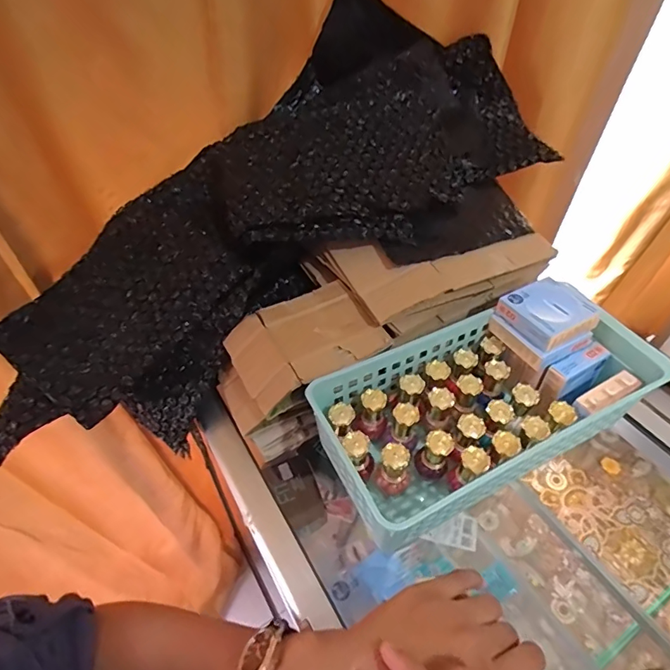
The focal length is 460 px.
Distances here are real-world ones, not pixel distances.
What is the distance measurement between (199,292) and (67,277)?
6.09 inches

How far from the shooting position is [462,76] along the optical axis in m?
0.524

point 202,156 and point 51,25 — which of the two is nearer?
point 51,25

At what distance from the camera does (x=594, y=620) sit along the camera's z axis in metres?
1.227

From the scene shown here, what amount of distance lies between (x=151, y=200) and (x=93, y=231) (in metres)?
0.081

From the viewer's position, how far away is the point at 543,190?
663mm

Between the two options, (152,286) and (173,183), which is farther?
(173,183)

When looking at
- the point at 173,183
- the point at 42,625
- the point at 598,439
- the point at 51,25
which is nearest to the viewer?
the point at 42,625

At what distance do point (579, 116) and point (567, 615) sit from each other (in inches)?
47.67

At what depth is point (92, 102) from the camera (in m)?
0.481

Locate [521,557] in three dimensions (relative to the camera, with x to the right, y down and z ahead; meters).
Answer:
(0.533, 0.635, 1.333)

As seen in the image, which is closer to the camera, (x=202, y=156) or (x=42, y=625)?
(x=42, y=625)

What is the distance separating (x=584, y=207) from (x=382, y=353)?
35.88 inches

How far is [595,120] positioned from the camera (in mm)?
633

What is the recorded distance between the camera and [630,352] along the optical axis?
41.2cm

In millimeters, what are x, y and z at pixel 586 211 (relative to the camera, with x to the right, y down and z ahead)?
(591, -292, 1075)

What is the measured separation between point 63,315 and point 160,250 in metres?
0.115

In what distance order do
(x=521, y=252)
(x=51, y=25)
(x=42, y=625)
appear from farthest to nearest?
(x=521, y=252), (x=51, y=25), (x=42, y=625)

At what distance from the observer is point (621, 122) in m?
0.939

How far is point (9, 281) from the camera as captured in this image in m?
0.436

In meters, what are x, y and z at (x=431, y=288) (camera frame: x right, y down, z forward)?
(0.090, -0.044, 0.429)

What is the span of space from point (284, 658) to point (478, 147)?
1.643ft

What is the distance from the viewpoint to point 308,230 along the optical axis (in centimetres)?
45.0
